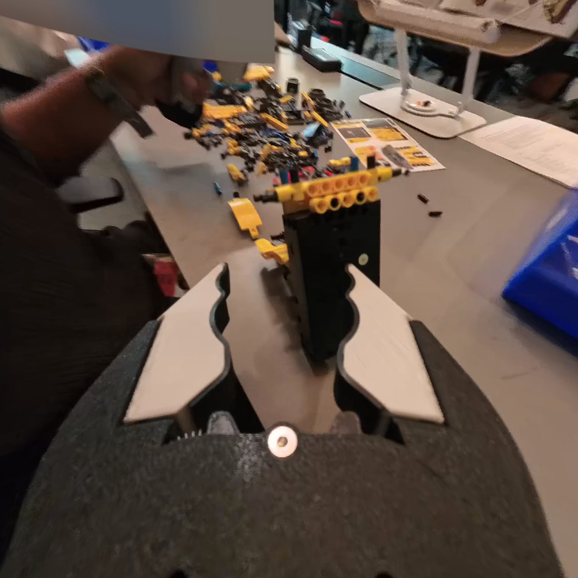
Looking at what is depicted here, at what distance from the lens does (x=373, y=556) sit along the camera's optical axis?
3.8cm

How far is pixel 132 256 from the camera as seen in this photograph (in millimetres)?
308

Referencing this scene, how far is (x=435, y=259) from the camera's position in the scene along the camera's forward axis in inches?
10.46

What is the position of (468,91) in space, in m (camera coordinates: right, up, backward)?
(0.325, 0.358, -0.439)

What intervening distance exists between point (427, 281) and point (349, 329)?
12.7 cm

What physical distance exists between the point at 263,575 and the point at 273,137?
1.529ft

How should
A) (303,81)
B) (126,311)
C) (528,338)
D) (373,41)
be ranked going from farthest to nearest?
(373,41) > (303,81) > (126,311) > (528,338)

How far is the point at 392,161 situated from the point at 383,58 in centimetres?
431.6

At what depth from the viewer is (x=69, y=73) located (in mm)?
270

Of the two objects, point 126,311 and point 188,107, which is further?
point 188,107

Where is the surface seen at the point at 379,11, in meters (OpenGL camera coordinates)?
(0.152, 0.467, -0.408)

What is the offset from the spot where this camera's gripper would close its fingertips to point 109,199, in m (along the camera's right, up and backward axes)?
(-0.286, 0.128, -0.233)

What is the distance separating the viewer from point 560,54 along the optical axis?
43.21 inches

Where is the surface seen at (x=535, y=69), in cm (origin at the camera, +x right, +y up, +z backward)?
(279.9, 249.4, -275.4)

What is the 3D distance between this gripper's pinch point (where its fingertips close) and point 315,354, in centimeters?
6.9

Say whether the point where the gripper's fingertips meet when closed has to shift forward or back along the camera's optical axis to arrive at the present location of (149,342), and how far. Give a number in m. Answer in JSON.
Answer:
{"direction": "back", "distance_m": 0.071}

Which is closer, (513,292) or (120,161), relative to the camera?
(513,292)

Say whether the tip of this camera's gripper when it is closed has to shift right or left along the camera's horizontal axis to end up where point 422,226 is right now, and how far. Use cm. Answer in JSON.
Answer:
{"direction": "right", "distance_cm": 16.3}

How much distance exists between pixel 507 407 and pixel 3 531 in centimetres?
34.8

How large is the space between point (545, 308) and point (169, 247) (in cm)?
35.3

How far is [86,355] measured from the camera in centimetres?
20.6

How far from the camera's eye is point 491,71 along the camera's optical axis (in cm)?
150.7

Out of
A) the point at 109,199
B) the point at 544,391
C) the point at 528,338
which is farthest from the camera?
the point at 109,199

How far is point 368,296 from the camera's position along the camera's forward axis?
0.346 feet

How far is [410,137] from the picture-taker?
435 millimetres

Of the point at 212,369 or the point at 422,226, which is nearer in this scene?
the point at 212,369

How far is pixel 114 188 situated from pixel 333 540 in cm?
50.5
